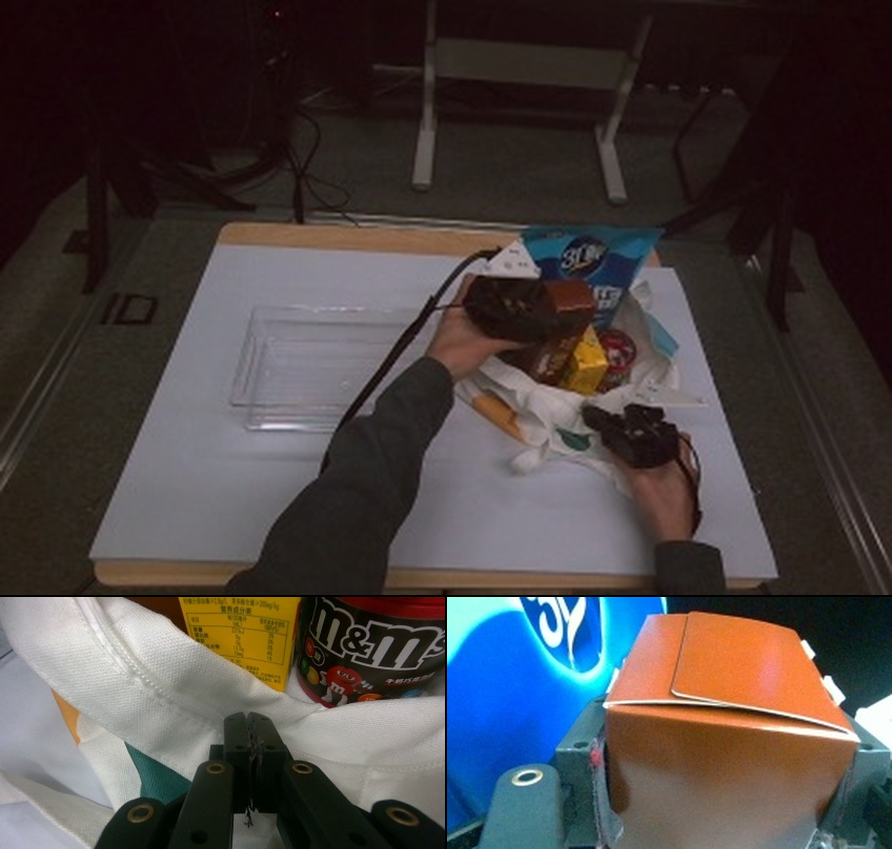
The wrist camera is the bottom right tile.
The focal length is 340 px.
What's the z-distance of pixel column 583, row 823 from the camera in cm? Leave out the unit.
8.4
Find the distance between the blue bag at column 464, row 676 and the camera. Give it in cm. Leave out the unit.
7.4
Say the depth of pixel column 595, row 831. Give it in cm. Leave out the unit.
8.5
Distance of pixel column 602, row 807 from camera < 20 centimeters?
Yes.
